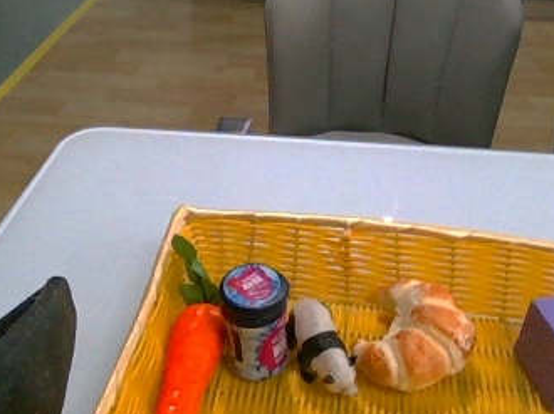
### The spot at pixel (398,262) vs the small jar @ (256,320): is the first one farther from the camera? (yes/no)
yes

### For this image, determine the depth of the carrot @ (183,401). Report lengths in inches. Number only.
18.1

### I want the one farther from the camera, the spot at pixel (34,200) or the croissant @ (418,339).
spot at pixel (34,200)

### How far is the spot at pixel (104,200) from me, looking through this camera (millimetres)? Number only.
727

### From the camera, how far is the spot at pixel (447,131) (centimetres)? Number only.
109.7

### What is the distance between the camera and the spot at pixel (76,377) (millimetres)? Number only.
522

